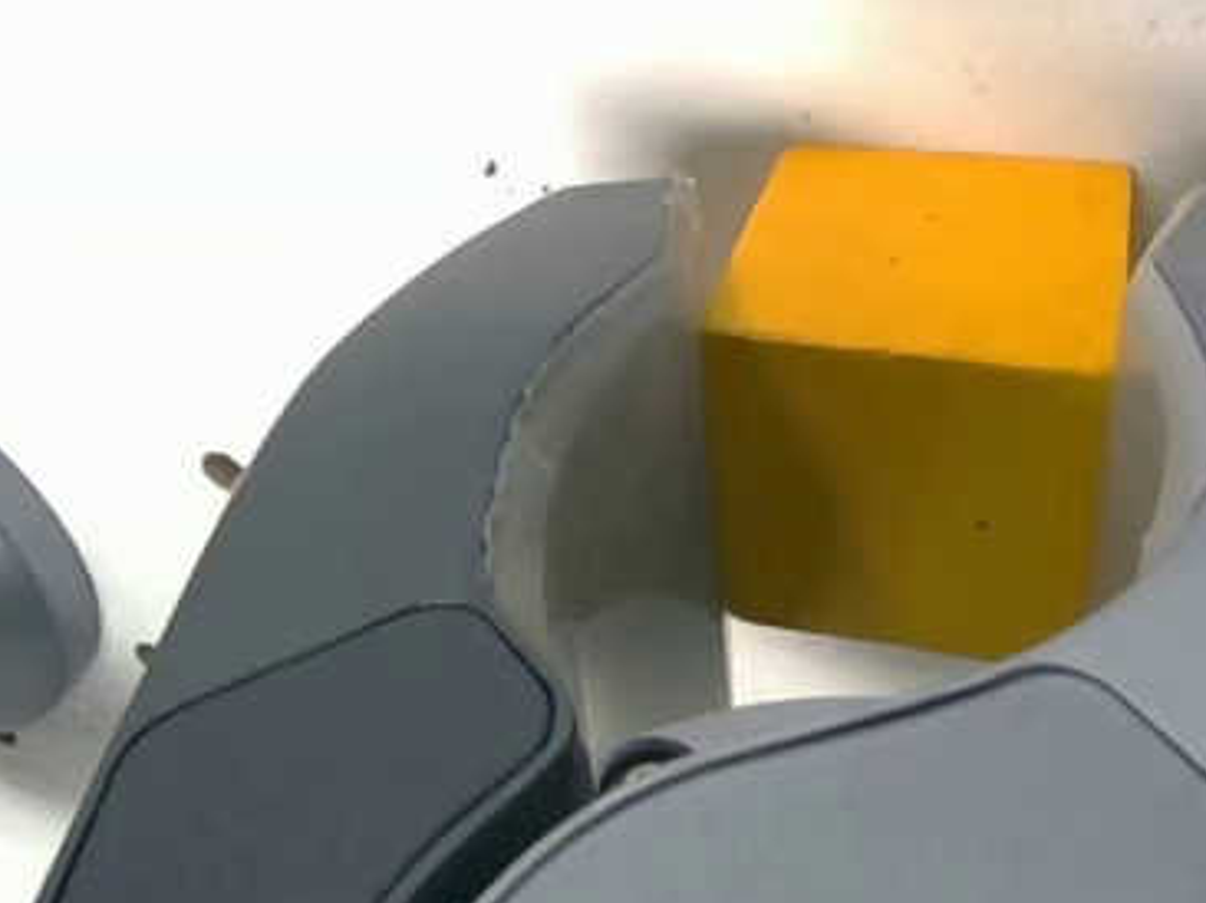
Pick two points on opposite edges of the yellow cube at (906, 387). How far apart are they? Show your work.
Actual size ≈ 5.5 cm
Edge pixels: (880, 640), (931, 152)
Size in the image = sqrt((931 - 880)^2 + (640 - 152)^2) = 491 px
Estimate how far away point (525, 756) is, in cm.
6.7
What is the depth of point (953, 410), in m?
0.12
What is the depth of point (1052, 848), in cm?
5.5
